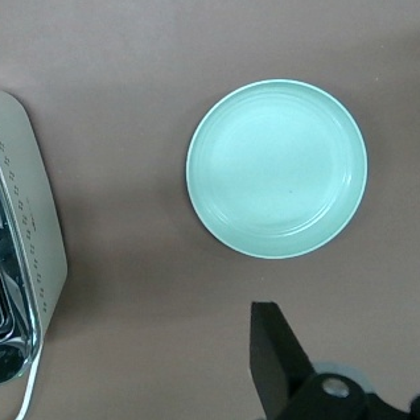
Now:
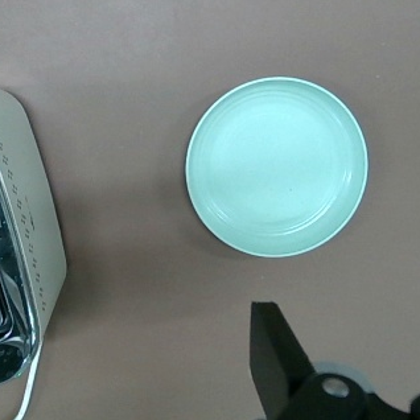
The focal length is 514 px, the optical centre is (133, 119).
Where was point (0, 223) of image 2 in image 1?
[2, 224]
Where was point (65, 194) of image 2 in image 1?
[66, 196]
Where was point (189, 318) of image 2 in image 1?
[189, 319]
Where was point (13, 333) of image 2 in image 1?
[14, 334]
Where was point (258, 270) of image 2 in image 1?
[258, 271]
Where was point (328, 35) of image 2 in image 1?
[328, 37]
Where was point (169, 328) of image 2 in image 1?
[169, 329]
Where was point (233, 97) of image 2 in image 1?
[233, 99]
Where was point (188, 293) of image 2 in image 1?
[188, 294]
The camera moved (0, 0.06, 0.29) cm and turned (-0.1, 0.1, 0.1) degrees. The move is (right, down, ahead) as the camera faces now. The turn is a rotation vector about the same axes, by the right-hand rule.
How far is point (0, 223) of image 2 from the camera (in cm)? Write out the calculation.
Match in image 1: (2, 224)
Lens distortion: small
With the camera's turn undone = (2, 224) rotated by (0.1, -0.1, -0.1) degrees = (1, 223)
Parallax in x = 1 - 0 = 1 px, too small to triangulate
Depth by eye ≈ 40.2 cm
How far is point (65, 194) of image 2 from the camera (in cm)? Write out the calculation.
Match in image 1: (66, 196)
Lens distortion: small
With the camera's turn undone = (66, 196) rotated by (0.1, -0.1, -0.1) degrees = (65, 195)
Parallax in y = 195 - 194 = 1 px, too small to triangulate
Depth by eye ≈ 58.3 cm
